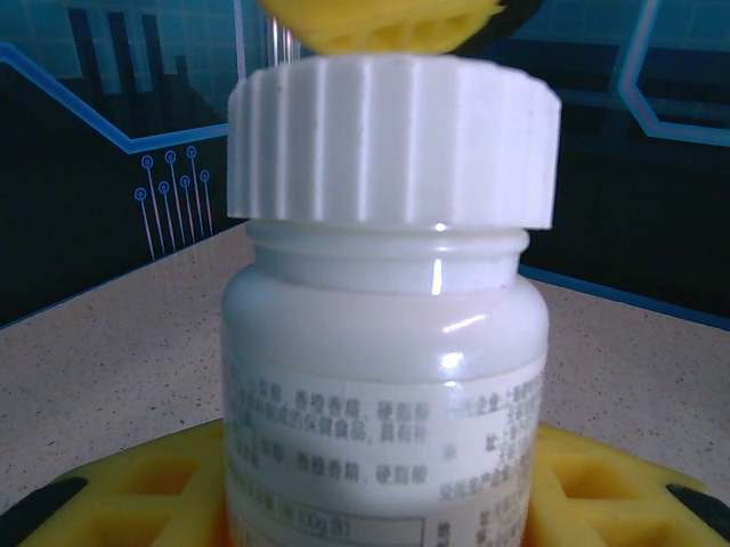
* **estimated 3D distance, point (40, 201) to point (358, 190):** 22.3 inches
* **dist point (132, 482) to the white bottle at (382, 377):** 1.7 inches
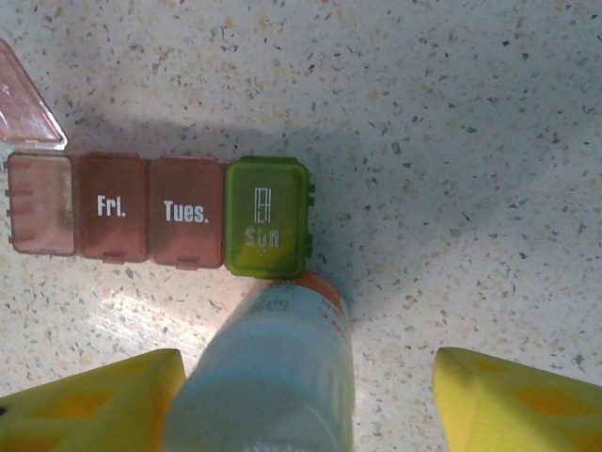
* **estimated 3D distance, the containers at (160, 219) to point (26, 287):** 3.5 inches
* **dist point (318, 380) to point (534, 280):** 4.3 inches
